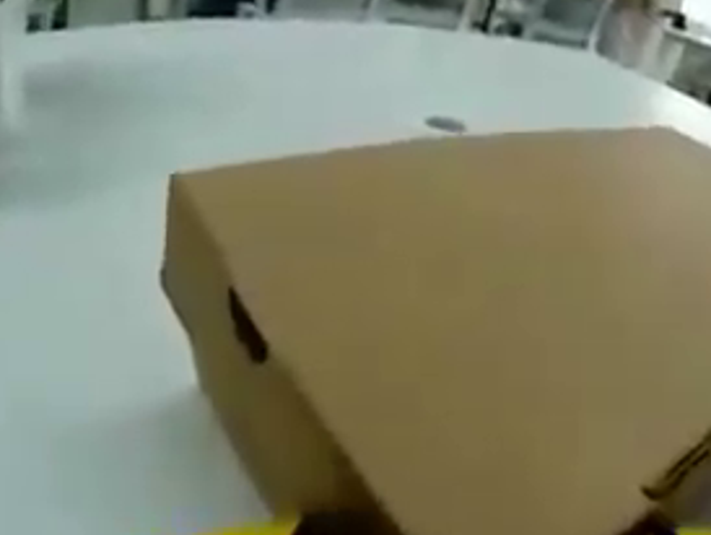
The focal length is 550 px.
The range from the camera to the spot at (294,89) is 56 cm.
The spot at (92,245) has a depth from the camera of 30 cm.
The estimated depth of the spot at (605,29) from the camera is 301 cm.
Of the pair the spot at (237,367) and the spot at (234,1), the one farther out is the spot at (234,1).
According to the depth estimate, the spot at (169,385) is 22 cm from the camera.
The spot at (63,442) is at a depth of 19 cm.
